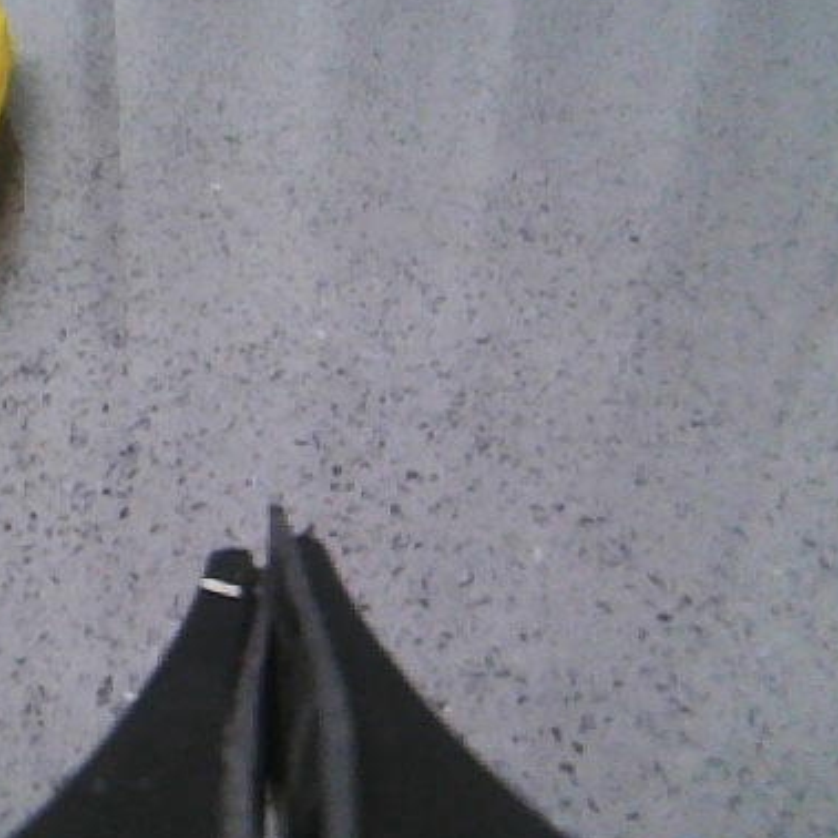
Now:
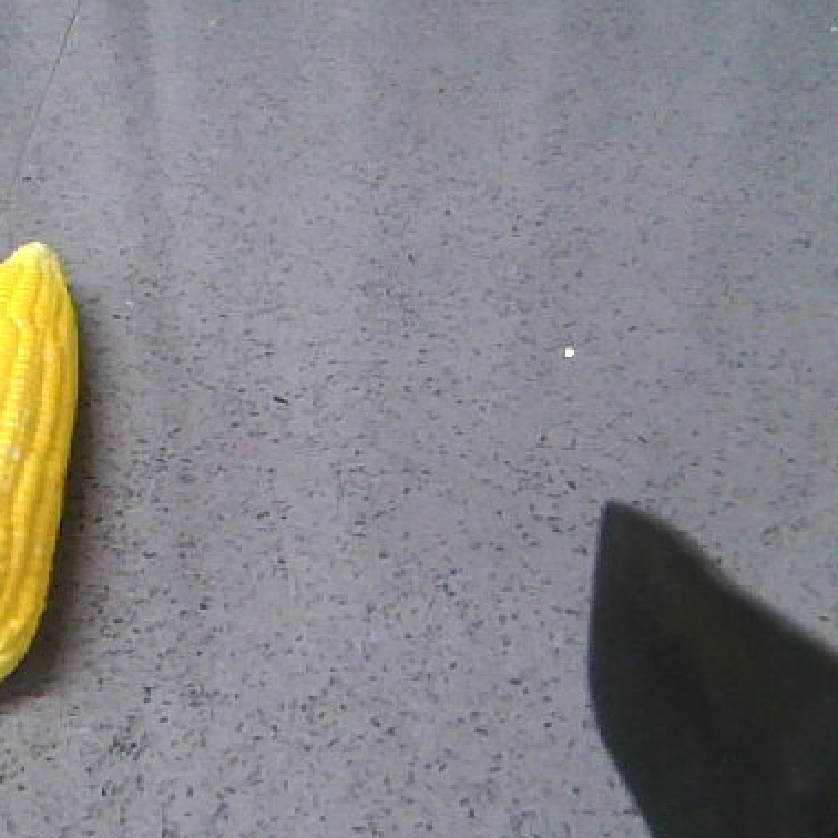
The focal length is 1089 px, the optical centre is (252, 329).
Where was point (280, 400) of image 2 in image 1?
[231, 139]
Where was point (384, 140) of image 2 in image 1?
out of view
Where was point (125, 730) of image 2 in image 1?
[35, 359]
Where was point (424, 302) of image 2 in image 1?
[389, 83]
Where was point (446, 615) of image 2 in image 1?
[407, 291]
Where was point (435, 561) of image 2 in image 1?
[396, 254]
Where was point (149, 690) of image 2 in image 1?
[66, 332]
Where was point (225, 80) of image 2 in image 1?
out of view
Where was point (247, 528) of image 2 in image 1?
[187, 223]
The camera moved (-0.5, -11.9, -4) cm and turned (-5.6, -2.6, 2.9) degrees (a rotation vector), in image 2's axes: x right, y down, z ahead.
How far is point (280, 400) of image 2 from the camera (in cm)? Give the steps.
Same point in image 1: (231, 139)
Lens distortion: small
With the camera's turn undone = (231, 139) rotated by (5.6, 2.6, -2.9) degrees = (268, 27)
Disparity in y = 27 − 400 = -373 px
Pixels from centre = 27 − 329 = -302 px
Depth = (focal length × move down − pixels from centre × move ahead) / disparity = (1089 × (-11.9) − (-302) × (-4)) / (-373) = (-12959.1 − 1208) / (-373) = -14167.1 / (-373) = 38.0 cm
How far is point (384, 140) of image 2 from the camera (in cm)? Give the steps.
Same point in image 1: out of view, so can't triangulate
Depth by eye ≈ 51.6 cm
